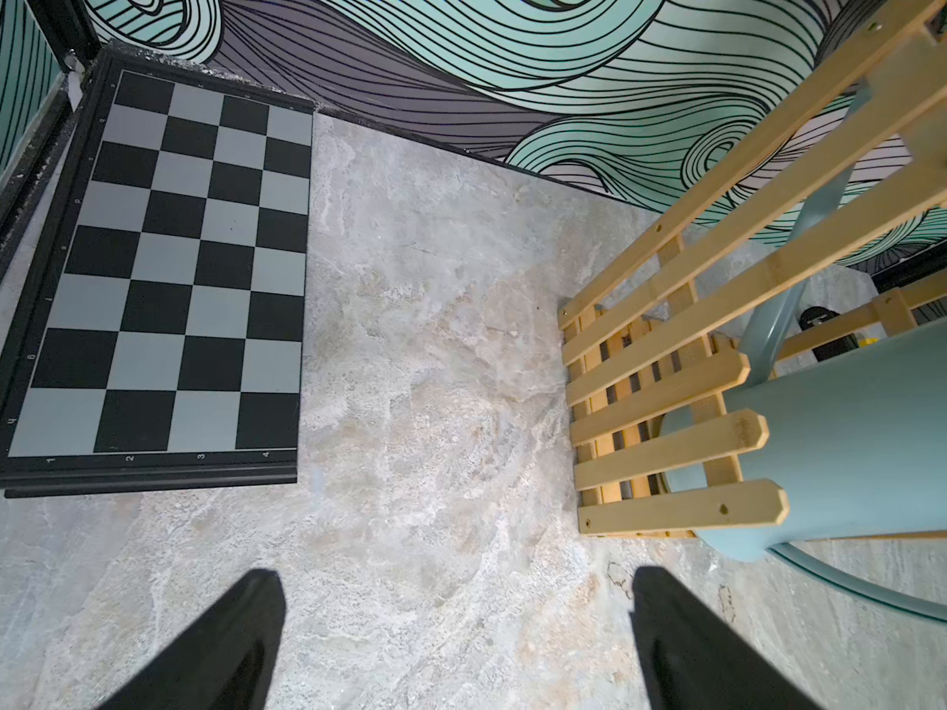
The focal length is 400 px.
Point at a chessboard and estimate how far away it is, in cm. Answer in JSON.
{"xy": [145, 390], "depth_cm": 24.2}
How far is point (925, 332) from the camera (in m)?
0.241
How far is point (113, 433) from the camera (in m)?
0.229
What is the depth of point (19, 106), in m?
0.338
